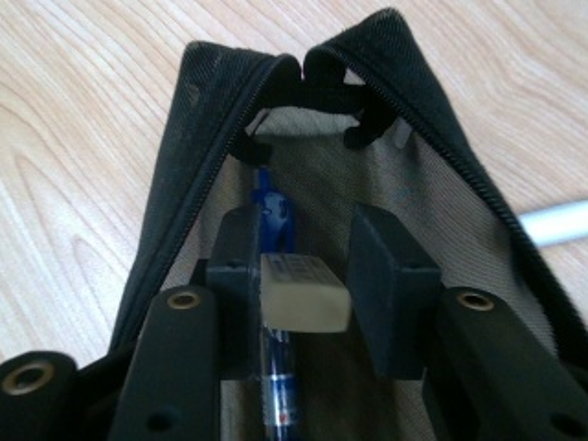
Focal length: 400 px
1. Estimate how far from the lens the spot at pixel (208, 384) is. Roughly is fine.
It's about 2 inches away.
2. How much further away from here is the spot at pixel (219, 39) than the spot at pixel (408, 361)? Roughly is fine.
The spot at pixel (219, 39) is 4 inches farther back.
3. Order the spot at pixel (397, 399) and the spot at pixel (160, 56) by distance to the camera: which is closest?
The spot at pixel (397, 399), it seems.
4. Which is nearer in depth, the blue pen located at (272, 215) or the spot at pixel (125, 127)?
The nearer one is the blue pen located at (272, 215).
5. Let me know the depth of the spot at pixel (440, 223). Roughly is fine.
6 inches, roughly.
